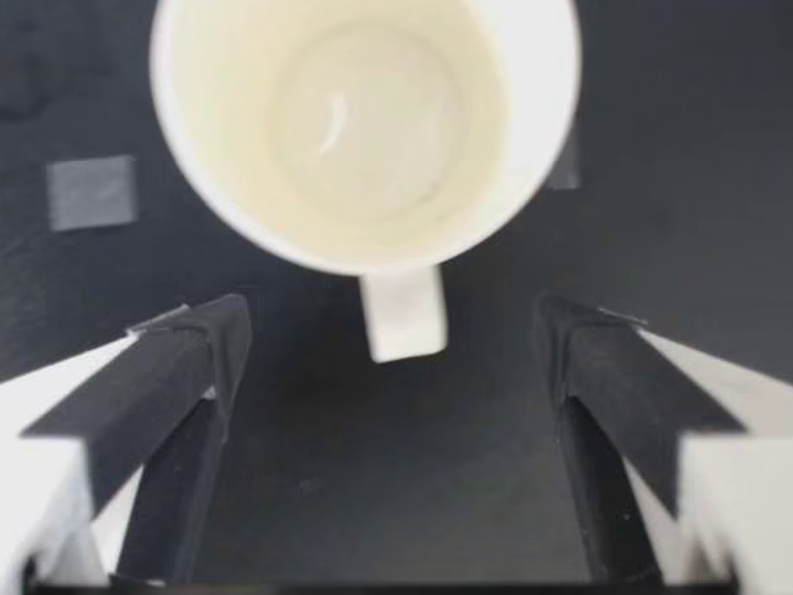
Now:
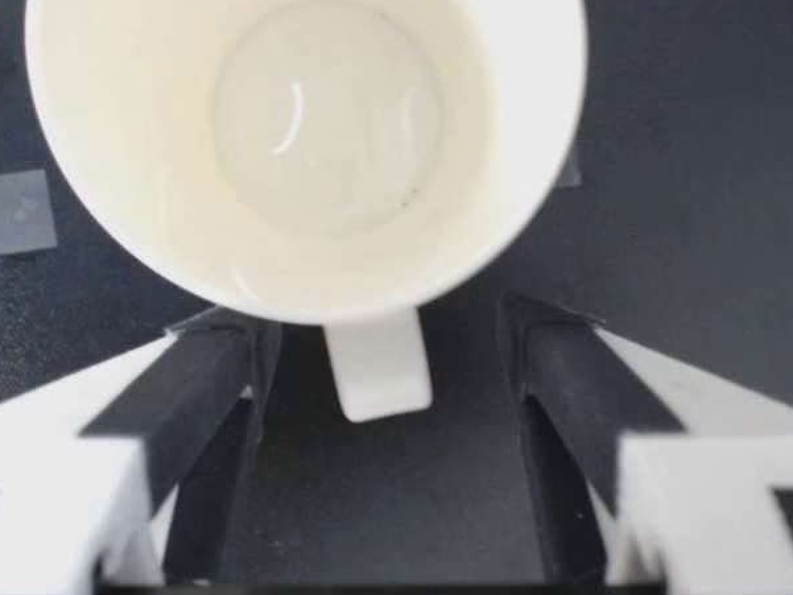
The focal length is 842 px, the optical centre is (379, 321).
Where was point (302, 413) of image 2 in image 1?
[331, 378]
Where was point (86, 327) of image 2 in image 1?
[153, 293]
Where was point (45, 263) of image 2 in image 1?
[122, 236]
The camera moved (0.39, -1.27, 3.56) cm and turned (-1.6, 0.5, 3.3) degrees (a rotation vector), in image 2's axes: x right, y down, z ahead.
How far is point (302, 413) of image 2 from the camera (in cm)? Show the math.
In image 1: (331, 378)
Lens distortion: small
Without the rotation = (331, 378) rotated by (1.6, -0.5, -3.3) degrees = (326, 357)
Disparity in y = 357 - 413 = -56 px
Pixels from centre = 357 - 321 = 36 px
Depth = (focal length * move down - pixels from centre * move ahead) / disparity = (842 * (-1.27) - 36 * 3.56) / (-56) = (-1069.34 - 128.16) / (-56) = -1197.5 / (-56) = 21.4 cm
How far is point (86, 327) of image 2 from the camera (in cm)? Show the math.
In image 1: (153, 293)
Lens distortion: small
Without the rotation = (153, 293) rotated by (1.6, -0.5, -3.3) degrees = (143, 283)
Disparity in x = 143 - 86 = 57 px
Pixels from centre = 143 - 379 = -236 px
Depth = (focal length * move right - pixels from centre * move ahead) / disparity = (842 * 0.39 - (-236) * 3.56) / 57 = (328.38 - (-840.16)) / 57 = 1168.54 / 57 = 20.5 cm
